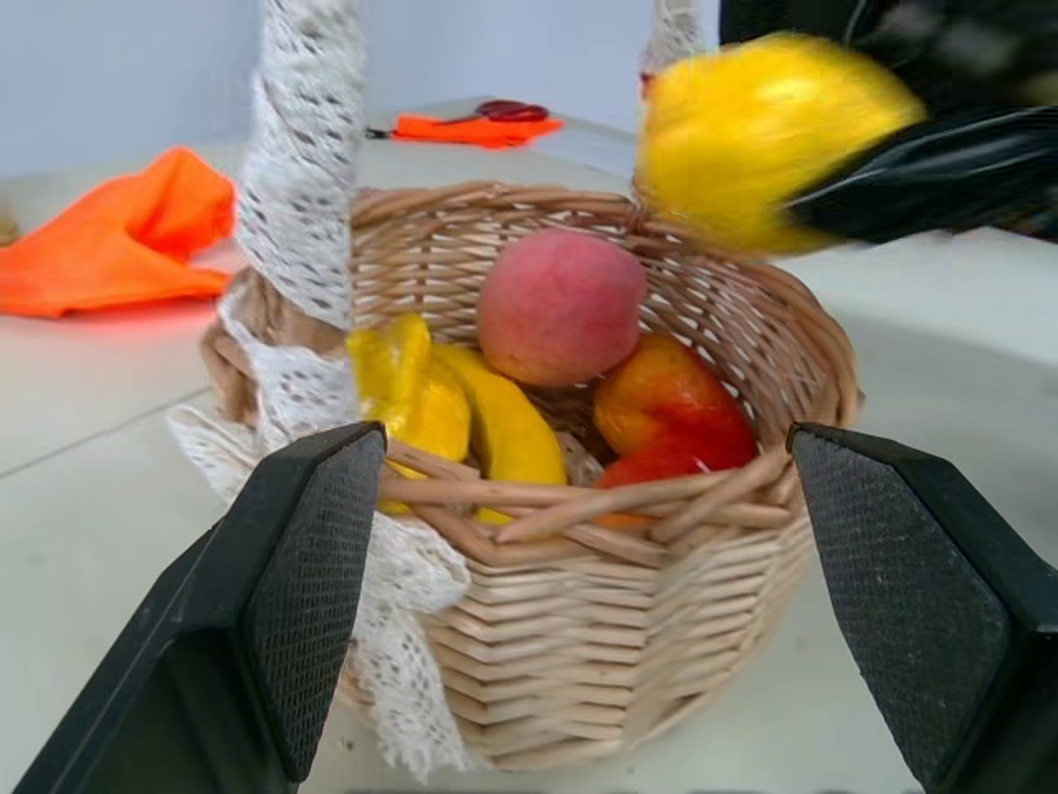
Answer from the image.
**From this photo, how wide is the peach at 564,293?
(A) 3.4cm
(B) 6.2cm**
B

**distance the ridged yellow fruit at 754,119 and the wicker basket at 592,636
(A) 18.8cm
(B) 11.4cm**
B

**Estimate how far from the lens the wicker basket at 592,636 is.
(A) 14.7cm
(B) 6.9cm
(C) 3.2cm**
A

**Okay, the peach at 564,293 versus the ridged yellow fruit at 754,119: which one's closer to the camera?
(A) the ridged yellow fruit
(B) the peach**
A

